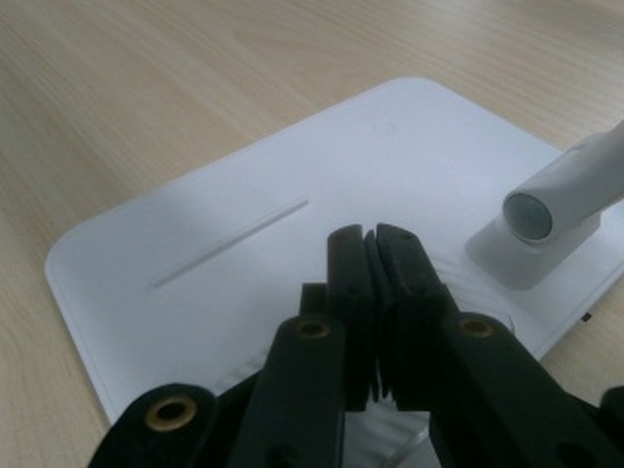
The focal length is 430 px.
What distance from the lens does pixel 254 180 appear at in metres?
0.156

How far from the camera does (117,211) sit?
150 mm

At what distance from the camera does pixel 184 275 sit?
131mm

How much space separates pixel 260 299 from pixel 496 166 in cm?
9.9

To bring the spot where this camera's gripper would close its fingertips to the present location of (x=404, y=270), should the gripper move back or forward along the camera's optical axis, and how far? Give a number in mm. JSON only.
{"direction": "back", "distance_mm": 31}

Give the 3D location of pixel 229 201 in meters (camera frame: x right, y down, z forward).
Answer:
(-0.029, -0.011, 0.150)

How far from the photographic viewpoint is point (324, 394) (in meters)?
0.055

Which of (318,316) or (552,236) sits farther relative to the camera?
(552,236)

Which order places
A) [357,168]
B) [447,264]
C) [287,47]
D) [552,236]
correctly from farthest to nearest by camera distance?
[287,47] → [357,168] → [447,264] → [552,236]

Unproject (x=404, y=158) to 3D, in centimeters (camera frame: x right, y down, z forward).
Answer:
(3.5, -2.9, 16.0)

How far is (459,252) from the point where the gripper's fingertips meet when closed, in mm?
37

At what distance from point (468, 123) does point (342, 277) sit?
0.121m

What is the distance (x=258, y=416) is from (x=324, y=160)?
0.121 metres

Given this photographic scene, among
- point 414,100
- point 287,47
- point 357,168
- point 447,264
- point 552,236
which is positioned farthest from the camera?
point 287,47

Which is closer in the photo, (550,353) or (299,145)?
(550,353)

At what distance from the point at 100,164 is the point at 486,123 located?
0.161 metres

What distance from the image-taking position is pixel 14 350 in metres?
0.130

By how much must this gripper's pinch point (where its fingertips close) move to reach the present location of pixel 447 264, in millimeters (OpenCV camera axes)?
(27, 2, 13)

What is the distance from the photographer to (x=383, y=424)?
0.083 metres

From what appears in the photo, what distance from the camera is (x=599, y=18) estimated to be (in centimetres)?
26.2

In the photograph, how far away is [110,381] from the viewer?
0.367ft

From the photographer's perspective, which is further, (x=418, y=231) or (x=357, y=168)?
(x=357, y=168)

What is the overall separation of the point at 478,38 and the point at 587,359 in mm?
198

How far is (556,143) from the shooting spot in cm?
18.6

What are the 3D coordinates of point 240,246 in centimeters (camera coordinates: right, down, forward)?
(-2.3, 0.4, 13.7)

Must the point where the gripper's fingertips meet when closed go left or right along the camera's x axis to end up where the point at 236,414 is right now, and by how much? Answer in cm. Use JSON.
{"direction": "left", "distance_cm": 2.5}

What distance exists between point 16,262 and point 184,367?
82 mm
